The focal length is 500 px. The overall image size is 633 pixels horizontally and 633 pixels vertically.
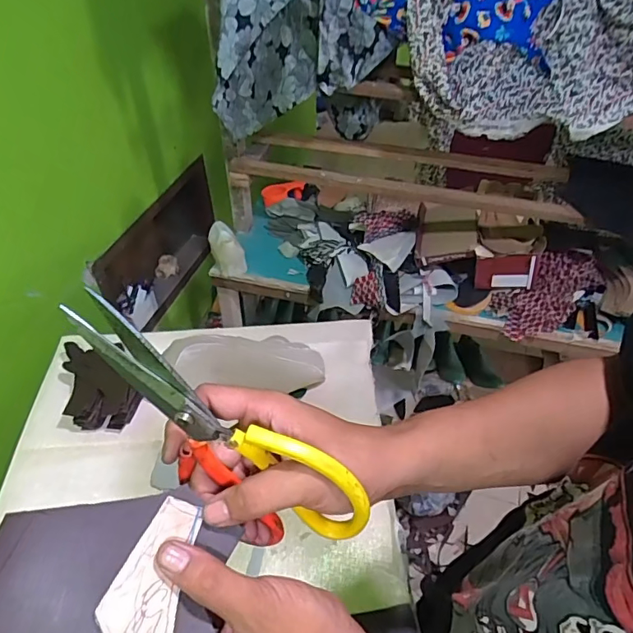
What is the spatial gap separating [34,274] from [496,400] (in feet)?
3.617

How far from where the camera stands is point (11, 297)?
1.080 meters

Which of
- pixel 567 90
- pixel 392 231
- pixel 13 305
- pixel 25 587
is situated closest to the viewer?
pixel 25 587

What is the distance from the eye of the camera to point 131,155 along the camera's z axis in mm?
1369

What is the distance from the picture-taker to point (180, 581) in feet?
0.867

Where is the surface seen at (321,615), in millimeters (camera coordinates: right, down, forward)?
(3, 168, 279)

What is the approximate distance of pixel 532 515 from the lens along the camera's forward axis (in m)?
0.421

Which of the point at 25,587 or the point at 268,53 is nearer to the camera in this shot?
the point at 25,587

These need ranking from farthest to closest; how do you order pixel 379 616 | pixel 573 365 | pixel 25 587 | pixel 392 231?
pixel 392 231
pixel 379 616
pixel 573 365
pixel 25 587

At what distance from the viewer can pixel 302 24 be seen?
2.965 ft

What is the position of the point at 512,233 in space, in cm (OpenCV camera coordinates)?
(47.4, -20.2, 120.2)

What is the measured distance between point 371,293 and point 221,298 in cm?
40.6

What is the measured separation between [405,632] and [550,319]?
76.4cm

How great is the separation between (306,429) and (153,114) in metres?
1.358

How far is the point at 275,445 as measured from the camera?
0.279 m

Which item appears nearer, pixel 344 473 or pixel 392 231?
pixel 344 473

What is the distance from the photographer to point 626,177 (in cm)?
113.2

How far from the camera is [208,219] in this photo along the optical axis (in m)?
1.752

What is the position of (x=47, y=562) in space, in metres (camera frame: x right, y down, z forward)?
(-0.134, 0.122, 0.247)

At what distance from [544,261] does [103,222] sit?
1128mm

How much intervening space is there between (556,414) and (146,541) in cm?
30.3

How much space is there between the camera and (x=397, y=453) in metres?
0.318

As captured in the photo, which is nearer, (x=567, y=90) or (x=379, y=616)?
(x=379, y=616)
